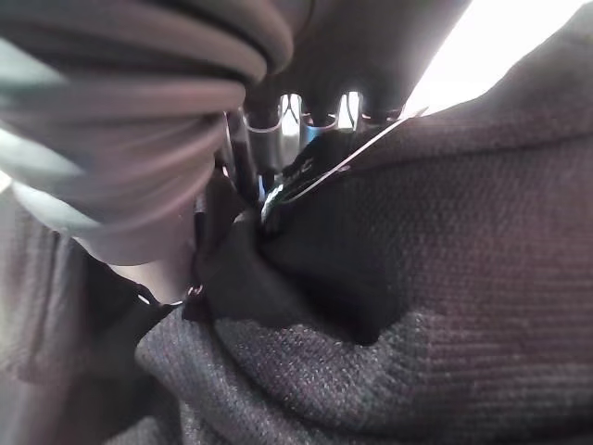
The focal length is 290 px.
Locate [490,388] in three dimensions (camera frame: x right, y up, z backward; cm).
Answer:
(4.6, -3.3, -6.4)

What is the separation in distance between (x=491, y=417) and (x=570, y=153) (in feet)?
0.193

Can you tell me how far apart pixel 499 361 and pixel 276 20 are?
9.1 cm

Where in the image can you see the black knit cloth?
(417, 279)

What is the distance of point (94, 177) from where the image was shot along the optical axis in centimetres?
5.6

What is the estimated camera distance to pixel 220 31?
0.052 metres

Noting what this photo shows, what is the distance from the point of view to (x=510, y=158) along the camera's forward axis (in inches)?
2.55

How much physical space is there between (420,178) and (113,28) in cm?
6.4

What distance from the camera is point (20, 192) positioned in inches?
2.36

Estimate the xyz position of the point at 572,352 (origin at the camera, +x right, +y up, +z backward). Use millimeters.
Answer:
(70, -28, -70)

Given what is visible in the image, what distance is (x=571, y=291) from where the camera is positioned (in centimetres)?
6.4

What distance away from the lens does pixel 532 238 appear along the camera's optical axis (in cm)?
6.1

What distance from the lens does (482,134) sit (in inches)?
2.53

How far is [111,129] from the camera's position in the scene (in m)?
0.053

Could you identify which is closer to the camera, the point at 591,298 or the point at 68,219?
the point at 591,298

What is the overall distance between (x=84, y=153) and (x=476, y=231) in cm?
7.9

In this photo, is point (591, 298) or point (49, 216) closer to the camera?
point (591, 298)
